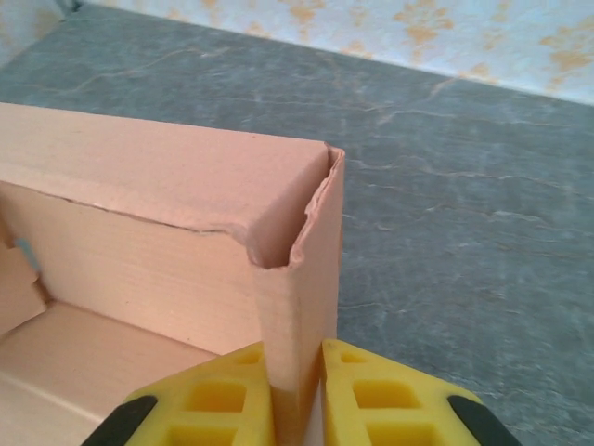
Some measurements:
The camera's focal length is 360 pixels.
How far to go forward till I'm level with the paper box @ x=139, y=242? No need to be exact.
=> I'd say 5 centimeters.
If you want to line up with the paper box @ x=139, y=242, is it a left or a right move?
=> I'd say left.
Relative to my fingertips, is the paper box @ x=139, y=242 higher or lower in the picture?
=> The paper box @ x=139, y=242 is higher in the picture.
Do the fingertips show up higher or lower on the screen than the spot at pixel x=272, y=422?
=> In the picture, the fingertips appear higher than the spot at pixel x=272, y=422.
